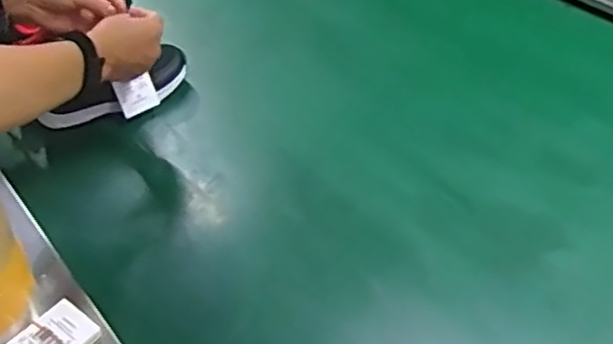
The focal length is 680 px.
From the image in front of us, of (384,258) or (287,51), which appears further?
(287,51)

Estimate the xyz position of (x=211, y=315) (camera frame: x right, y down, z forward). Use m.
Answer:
(-0.088, 0.132, 0.621)

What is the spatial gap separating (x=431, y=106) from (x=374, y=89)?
0.231 ft

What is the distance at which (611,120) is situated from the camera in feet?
2.607

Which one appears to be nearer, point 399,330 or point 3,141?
point 399,330

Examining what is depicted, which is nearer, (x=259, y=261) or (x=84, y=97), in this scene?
(x=259, y=261)

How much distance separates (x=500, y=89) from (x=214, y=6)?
428mm

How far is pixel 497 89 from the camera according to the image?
829 millimetres

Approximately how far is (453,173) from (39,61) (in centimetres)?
44.2

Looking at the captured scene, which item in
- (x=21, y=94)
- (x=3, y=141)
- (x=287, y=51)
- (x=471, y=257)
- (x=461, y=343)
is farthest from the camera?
(x=287, y=51)

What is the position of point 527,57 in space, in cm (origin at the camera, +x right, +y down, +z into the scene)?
(26.9, -14.2, 86.3)

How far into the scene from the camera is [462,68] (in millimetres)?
859

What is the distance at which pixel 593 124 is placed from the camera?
2.603ft

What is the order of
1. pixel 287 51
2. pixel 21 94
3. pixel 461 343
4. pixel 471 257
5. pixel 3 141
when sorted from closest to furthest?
1. pixel 21 94
2. pixel 461 343
3. pixel 471 257
4. pixel 3 141
5. pixel 287 51

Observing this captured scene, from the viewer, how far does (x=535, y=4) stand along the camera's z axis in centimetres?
93.0

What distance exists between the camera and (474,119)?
2.632 feet

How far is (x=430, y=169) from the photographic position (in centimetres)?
75.0

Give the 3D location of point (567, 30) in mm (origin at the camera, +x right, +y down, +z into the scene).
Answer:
(325, -179, 888)

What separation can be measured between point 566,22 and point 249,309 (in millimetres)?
567

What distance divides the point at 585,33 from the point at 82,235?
0.657m

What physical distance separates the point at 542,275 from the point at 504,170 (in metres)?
0.133

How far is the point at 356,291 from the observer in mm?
640

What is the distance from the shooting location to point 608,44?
866 mm
